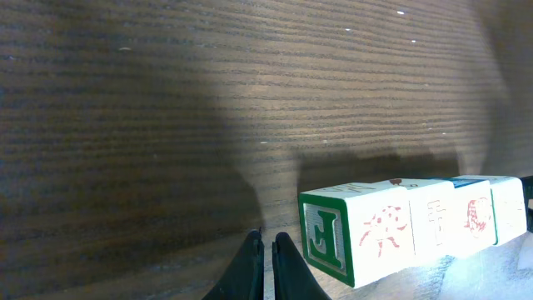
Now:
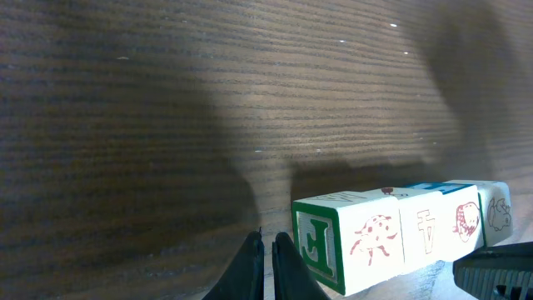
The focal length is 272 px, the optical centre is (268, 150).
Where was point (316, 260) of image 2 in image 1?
[324, 252]
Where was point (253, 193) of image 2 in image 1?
[259, 185]
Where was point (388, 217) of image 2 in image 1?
[398, 208]
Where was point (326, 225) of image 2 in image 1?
[334, 216]
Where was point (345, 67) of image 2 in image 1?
[351, 56]
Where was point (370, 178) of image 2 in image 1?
[378, 170]
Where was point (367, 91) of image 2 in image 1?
[374, 80]
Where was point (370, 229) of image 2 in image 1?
[379, 220]
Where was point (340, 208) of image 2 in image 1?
[348, 199]
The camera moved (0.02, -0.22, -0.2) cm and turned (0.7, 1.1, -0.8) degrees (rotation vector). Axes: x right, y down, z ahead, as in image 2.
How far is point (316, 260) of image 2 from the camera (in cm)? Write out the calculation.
Same point in image 1: (324, 252)
Lens distortion: small
With the camera's turn undone = (324, 252) rotated by (-0.7, -1.1, 0.8) degrees = (317, 256)
Parallax in y = 256 - 260 = -4 px, too small to triangulate
Depth ≈ 10.1 cm
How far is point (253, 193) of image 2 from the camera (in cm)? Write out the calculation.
Same point in image 1: (259, 185)
Lens distortion: small
With the camera's turn undone = (259, 185) rotated by (-0.7, -1.1, 0.8) degrees = (253, 188)
Parallax in y = 188 - 193 = -5 px, too small to triangulate
Depth ≈ 11.0 cm
